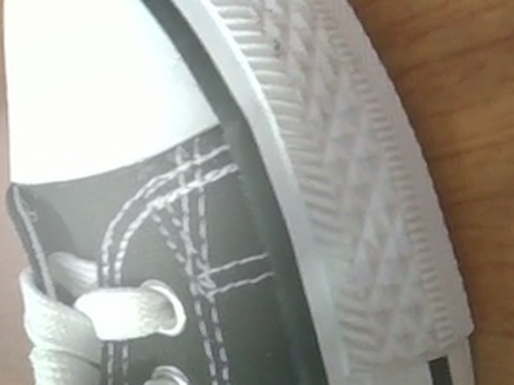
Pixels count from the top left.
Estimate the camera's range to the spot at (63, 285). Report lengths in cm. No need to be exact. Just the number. 13
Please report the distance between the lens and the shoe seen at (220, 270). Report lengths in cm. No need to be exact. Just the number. 10
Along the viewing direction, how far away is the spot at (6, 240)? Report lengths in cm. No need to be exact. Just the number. 29
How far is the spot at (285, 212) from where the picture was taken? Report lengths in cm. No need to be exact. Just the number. 10
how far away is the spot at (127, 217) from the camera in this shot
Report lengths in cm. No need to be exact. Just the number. 11
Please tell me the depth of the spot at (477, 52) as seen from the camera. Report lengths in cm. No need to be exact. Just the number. 10
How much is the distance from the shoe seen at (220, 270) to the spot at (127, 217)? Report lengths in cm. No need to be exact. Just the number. 2
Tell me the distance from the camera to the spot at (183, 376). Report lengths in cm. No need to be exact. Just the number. 11
